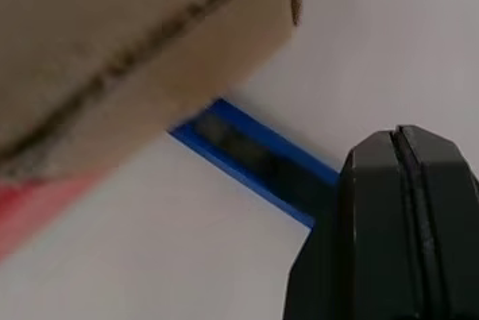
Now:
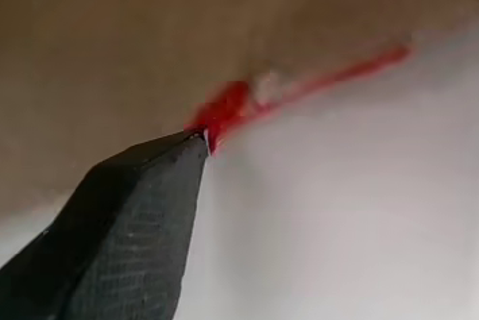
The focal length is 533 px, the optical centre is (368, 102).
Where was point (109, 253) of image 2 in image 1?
on the gripper
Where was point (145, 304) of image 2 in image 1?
on the gripper
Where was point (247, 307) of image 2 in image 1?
out of view
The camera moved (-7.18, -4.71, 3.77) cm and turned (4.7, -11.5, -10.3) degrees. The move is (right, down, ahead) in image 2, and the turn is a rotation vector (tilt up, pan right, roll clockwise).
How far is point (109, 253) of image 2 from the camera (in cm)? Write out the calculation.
Match in image 1: it moves with the camera, so can't triangulate
Depth by eye: about 6.2 cm
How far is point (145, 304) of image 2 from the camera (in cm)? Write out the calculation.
Match in image 1: it moves with the camera, so can't triangulate
Depth by eye: about 7.1 cm
